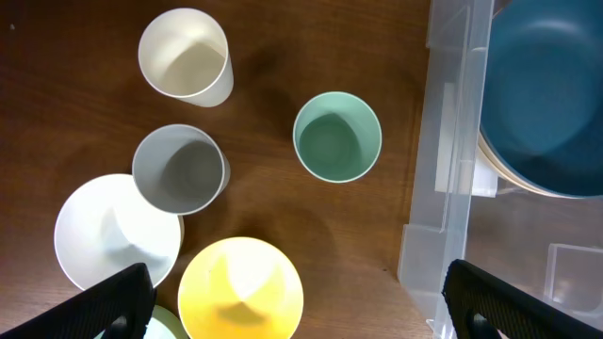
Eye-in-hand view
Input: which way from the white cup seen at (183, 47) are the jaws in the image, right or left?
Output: Right
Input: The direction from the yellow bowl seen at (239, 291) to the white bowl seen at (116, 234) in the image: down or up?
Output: Up
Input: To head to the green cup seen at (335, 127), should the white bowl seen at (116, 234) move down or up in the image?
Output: Up
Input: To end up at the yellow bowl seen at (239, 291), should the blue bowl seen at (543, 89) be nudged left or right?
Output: Left
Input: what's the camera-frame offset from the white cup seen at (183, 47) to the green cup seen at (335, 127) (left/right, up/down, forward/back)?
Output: Right: 15.7 cm, down: 7.8 cm, forward: 2.8 cm
